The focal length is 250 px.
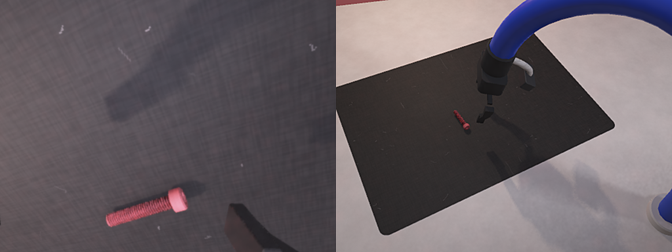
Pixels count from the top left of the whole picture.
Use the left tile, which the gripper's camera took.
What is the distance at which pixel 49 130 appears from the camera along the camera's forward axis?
0.153 m

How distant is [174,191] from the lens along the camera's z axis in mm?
175

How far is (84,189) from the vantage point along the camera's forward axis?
0.589 feet

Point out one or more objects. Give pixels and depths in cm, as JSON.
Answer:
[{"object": "bolt", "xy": [150, 208], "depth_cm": 17.8}]

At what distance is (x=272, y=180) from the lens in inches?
7.28

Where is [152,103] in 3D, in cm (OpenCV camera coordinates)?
(-1.0, -1.3, 15.0)

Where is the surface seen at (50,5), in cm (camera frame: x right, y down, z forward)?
(-5.8, -5.9, 11.9)

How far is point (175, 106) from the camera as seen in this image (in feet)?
0.499

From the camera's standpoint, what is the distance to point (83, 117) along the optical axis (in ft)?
0.492

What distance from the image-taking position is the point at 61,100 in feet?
0.471

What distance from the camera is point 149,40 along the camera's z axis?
0.133 meters
